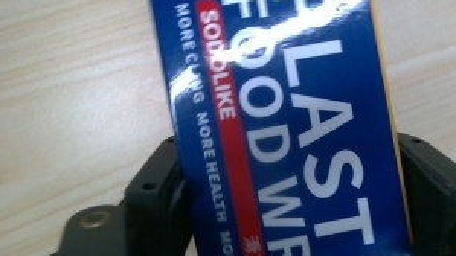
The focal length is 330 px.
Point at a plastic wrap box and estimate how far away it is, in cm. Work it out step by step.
Position in the image: (285, 140)
Endpoints: (180, 151), (389, 114)
Span in pixels = sqrt((389 - 180)^2 + (151 - 114)^2) = 212 px
Physical span: about 5.1 cm
Depth = focal length * physical span / span in pixels = 330 * 5.1 / 212 = 7.9 cm
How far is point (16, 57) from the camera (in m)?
0.12
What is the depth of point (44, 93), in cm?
12.2
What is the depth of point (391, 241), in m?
0.08
